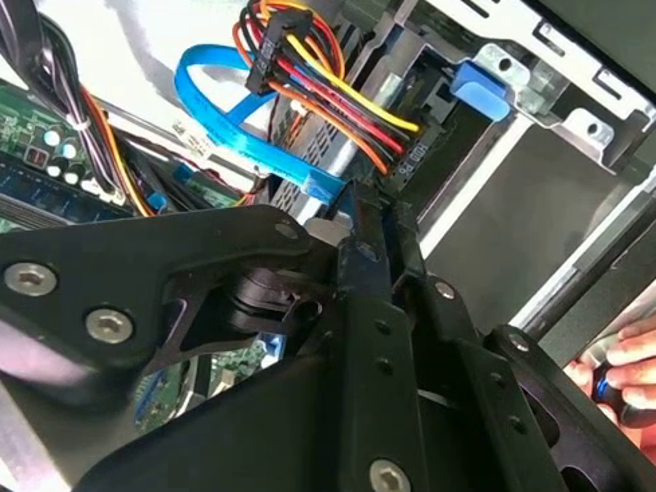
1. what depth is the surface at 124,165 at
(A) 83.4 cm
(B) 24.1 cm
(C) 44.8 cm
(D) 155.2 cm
(B) 24.1 cm
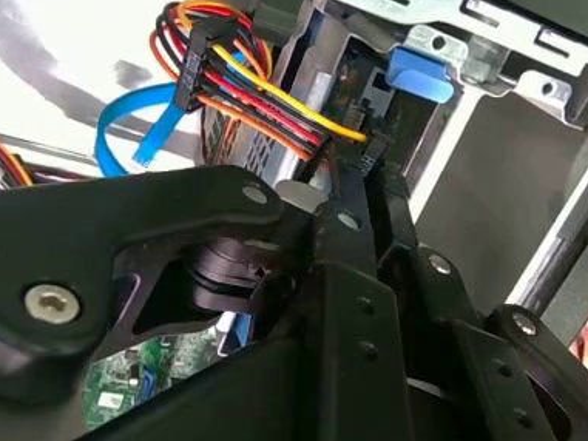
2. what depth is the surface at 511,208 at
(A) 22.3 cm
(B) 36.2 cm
(A) 22.3 cm
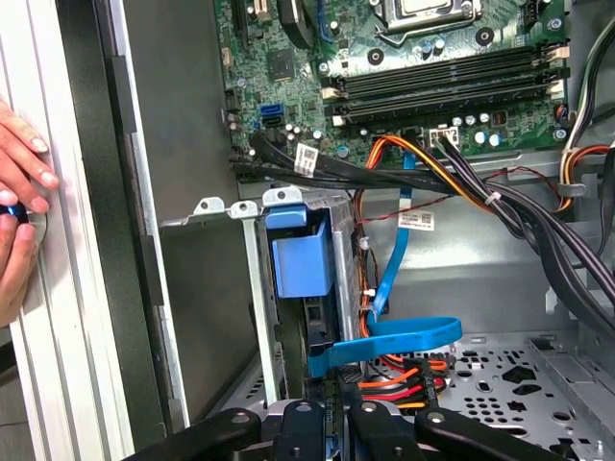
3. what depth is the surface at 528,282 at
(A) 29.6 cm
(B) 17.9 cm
(A) 29.6 cm
